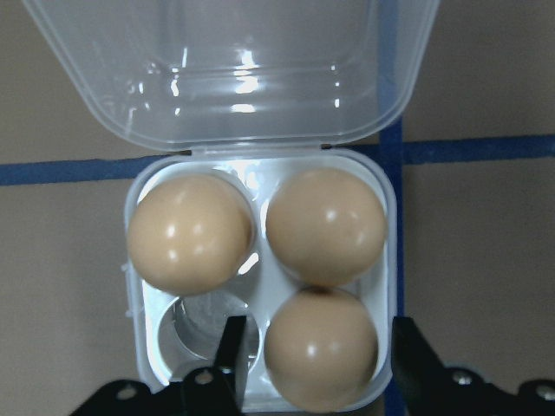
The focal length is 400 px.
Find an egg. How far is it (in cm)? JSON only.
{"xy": [321, 350], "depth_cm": 13.2}
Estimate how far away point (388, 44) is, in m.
0.172
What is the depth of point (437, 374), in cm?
11.0
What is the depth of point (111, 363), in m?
0.193
